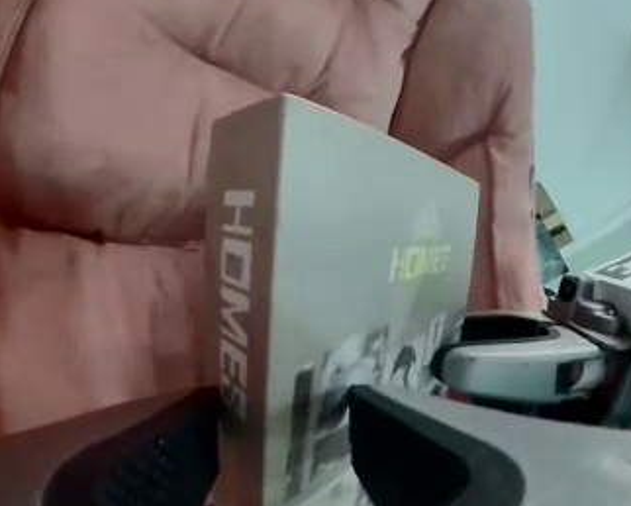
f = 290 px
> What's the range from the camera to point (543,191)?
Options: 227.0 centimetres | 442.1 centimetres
227.0 centimetres
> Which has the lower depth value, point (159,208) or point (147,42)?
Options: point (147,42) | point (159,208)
point (147,42)
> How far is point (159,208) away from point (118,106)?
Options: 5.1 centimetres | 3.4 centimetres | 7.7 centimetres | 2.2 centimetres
7.7 centimetres
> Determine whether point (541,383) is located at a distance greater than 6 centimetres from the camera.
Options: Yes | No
Yes
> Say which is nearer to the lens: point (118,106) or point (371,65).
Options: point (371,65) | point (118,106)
point (118,106)
